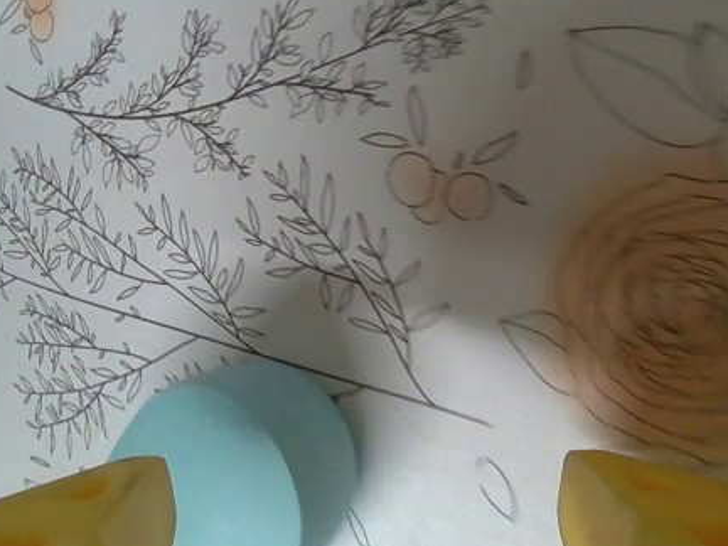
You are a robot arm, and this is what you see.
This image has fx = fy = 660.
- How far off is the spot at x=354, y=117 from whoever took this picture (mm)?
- 116 mm.
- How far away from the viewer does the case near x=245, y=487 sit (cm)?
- 10.6 cm.
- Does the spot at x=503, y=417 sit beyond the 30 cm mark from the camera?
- No.
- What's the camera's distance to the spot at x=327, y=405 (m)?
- 0.122 m.
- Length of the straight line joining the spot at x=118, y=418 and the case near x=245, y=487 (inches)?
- 2.5 in.
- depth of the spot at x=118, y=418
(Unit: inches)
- 6.2 in.
